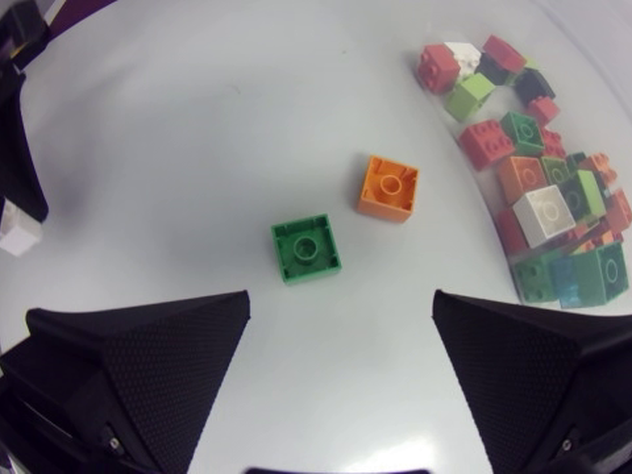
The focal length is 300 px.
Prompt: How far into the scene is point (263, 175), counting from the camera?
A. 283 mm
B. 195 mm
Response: B.

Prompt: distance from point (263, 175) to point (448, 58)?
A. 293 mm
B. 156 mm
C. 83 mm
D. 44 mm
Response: B.

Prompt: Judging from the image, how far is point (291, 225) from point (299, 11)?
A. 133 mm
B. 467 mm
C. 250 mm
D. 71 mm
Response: C.

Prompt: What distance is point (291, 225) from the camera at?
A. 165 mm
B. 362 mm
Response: A.

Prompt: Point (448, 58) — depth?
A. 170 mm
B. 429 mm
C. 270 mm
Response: A.

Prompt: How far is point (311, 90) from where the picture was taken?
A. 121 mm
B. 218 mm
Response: B.

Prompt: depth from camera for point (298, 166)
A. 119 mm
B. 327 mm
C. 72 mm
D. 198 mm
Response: D.

